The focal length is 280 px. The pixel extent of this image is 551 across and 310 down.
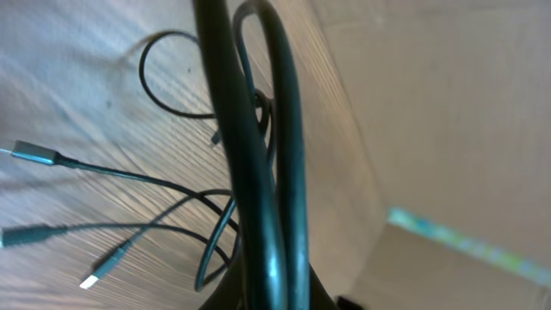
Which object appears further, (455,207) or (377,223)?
(377,223)

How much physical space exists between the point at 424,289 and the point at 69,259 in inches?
34.47

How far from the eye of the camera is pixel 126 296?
14.44 inches

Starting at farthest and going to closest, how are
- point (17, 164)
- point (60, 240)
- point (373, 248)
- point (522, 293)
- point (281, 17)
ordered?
1. point (373, 248)
2. point (522, 293)
3. point (281, 17)
4. point (60, 240)
5. point (17, 164)

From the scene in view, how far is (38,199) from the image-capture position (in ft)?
0.910

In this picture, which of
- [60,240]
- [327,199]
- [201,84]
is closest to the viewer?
[60,240]

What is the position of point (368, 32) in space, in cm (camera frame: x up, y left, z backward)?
(20.4, -15.2, -46.2)

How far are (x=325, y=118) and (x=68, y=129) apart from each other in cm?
43.9

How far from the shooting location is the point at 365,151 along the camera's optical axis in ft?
2.441

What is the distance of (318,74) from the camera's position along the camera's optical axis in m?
0.535

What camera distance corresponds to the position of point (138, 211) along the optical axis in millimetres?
352

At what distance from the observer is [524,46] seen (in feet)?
1.139

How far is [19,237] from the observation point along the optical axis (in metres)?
0.274

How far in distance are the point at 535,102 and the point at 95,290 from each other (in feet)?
2.084

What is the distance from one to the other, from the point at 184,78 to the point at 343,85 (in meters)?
0.364

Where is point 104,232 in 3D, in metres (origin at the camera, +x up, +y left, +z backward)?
(-0.092, 0.204, -0.330)

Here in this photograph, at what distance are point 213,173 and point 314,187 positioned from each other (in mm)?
270

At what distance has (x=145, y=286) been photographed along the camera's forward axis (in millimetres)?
384

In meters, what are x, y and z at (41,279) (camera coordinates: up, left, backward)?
(-0.132, 0.251, -0.296)

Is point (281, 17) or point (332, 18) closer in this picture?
point (281, 17)

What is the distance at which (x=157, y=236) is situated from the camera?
0.379 m

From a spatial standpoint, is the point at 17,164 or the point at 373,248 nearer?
the point at 17,164

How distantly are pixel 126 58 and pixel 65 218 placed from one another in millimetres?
185
